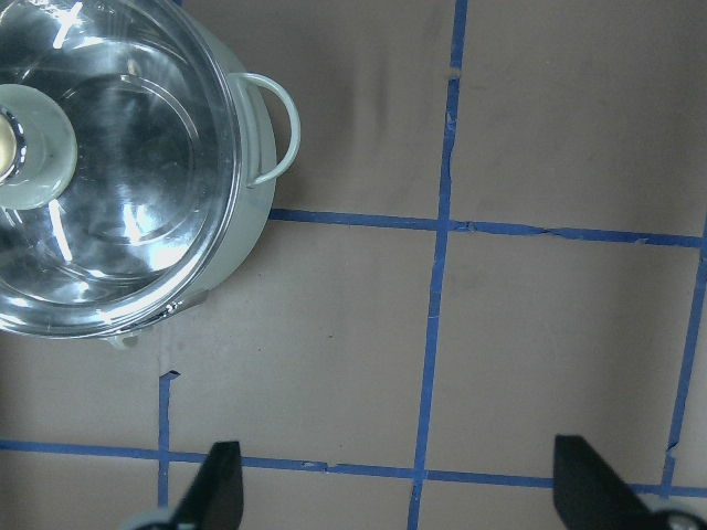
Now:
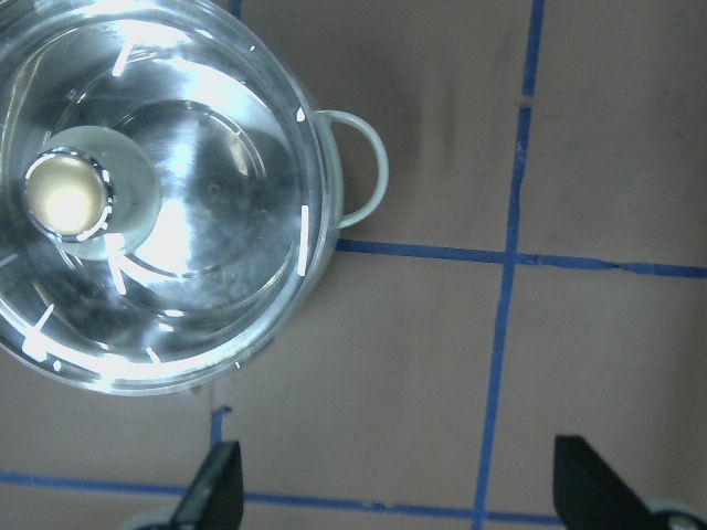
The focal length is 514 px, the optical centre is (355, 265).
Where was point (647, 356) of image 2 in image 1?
[578, 319]
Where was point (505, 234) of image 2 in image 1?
[437, 202]
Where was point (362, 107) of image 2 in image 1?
[298, 80]
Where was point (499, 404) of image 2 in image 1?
[437, 367]
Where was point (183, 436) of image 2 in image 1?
[134, 400]
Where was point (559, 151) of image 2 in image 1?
[487, 121]
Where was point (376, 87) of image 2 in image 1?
[310, 61]
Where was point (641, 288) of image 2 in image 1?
[570, 253]
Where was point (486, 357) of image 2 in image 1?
[423, 321]
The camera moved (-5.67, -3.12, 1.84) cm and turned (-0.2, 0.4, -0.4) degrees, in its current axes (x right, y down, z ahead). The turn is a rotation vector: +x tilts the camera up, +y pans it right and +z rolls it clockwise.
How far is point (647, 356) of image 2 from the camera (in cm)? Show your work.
Match in image 1: (578, 319)
Lens distortion: small
Without the rotation = (578, 319) rotated by (0.2, -0.4, 0.4) degrees = (573, 319)
Disparity in x = 573 - 647 = -74 px
Pixels from centre = 573 - 355 = 218 px
Depth = (focal length * move right - pixels from centre * move ahead) / disparity = (514 * (-5.67) - 218 * 1.84) / (-74) = (-2914.38 - 401.12) / (-74) = -3315.5 / (-74) = 44.8 cm
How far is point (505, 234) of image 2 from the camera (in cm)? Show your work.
Match in image 1: (437, 202)
Lens distortion: small
Without the rotation = (437, 202) rotated by (0.2, -0.4, 0.4) degrees = (434, 201)
Disparity in x = 434 - 505 = -71 px
Pixels from centre = 434 - 355 = 79 px
Depth = (focal length * move right - pixels from centre * move ahead) / disparity = (514 * (-5.67) - 79 * 1.84) / (-71) = (-2914.38 - 145.36) / (-71) = -3059.74 / (-71) = 43.1 cm
